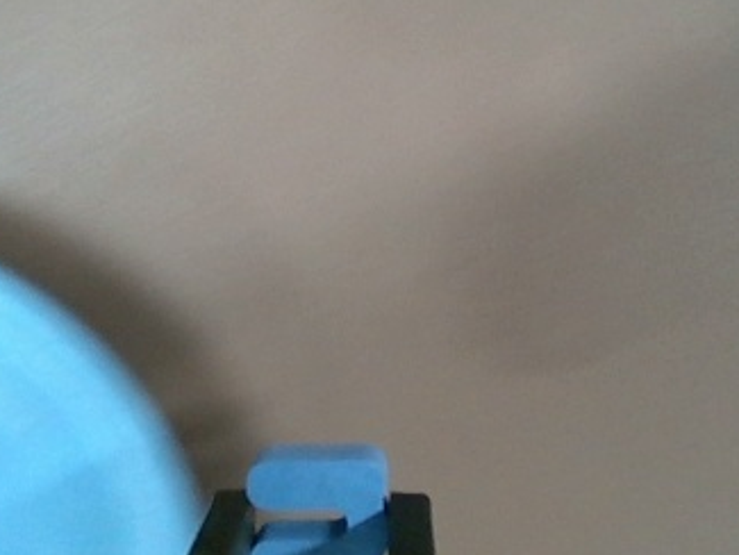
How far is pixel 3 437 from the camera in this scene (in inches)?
9.66

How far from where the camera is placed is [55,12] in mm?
218

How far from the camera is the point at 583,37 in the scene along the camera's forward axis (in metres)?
0.22

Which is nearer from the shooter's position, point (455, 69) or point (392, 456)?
point (455, 69)

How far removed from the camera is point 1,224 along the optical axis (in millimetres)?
233

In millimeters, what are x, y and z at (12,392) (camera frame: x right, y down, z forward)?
(-97, 31, 241)

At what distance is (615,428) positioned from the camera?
0.25 m

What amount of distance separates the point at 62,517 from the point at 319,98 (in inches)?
5.44

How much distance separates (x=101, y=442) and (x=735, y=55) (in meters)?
0.20

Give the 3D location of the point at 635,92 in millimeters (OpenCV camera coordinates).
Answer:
(68, -48, 223)

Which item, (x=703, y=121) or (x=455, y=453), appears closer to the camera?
(x=703, y=121)

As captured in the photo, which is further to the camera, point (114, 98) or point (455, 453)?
point (455, 453)

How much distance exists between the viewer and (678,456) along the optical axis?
0.25m

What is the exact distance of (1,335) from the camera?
0.24 metres

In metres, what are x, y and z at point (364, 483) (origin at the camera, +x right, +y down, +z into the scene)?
(-0.001, 0.034, 0.147)

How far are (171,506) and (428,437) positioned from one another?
7.4 cm

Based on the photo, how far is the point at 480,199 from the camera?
0.758 ft

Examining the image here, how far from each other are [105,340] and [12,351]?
24mm

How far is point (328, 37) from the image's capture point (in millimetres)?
219

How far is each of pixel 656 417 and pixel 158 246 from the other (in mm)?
145

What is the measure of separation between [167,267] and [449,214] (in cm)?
7.6
